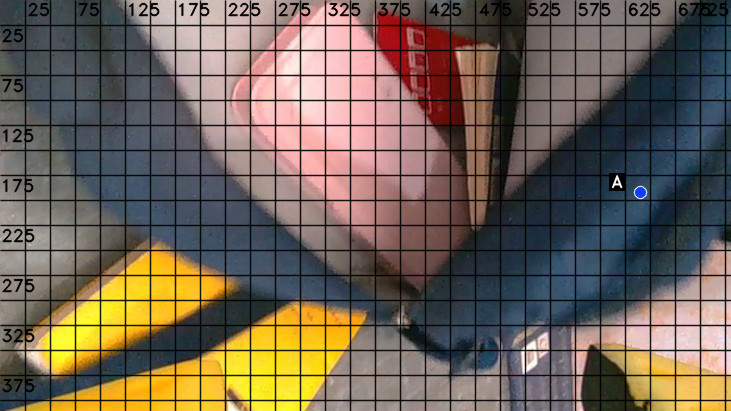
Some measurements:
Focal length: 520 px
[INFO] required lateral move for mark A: right
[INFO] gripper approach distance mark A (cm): 9
